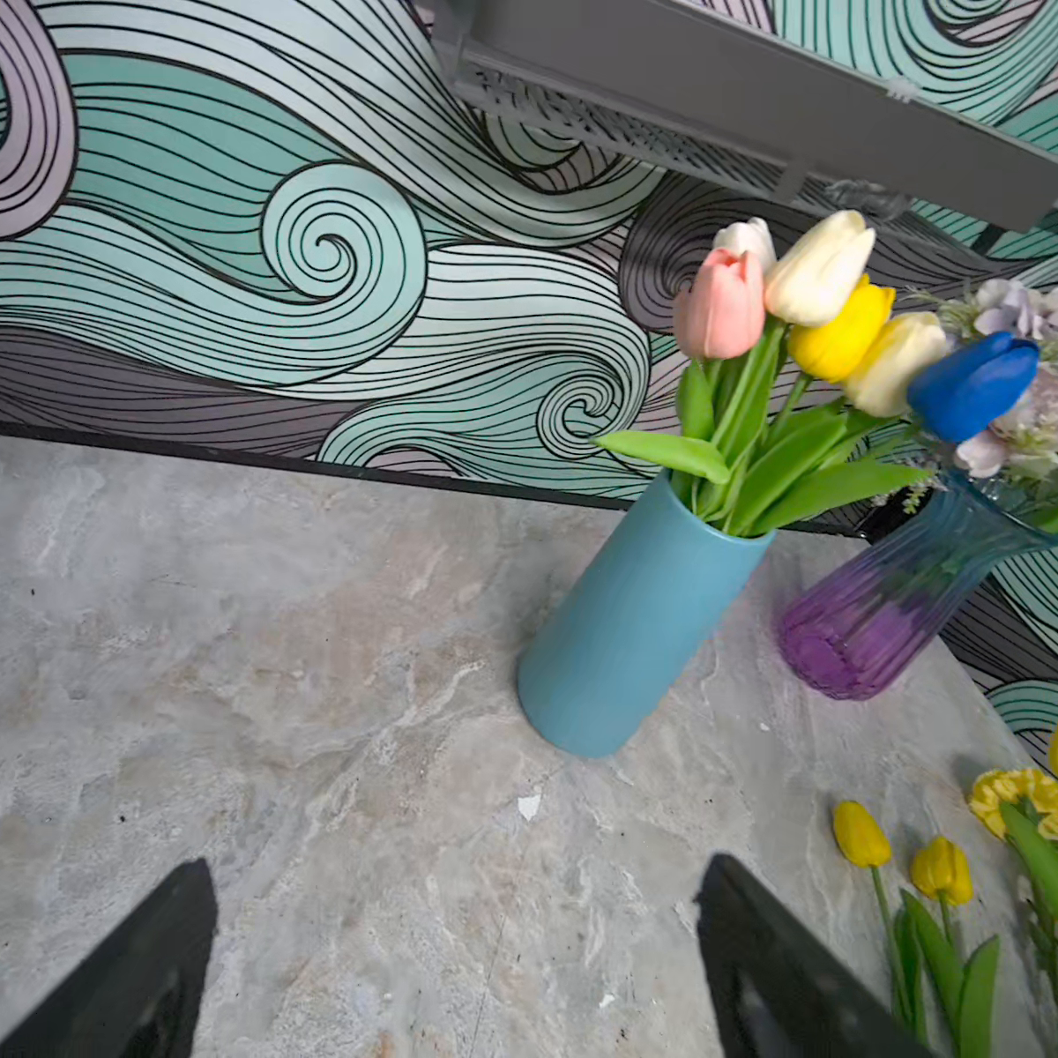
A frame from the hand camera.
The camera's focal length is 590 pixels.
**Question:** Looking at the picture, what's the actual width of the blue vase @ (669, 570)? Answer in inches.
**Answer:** 3.3 inches

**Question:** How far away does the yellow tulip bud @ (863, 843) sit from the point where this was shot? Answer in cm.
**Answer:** 45.2 centimeters

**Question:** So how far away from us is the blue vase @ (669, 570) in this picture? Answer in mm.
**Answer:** 339 millimeters

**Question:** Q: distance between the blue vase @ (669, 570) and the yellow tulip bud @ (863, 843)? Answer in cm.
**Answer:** 29.8 centimeters

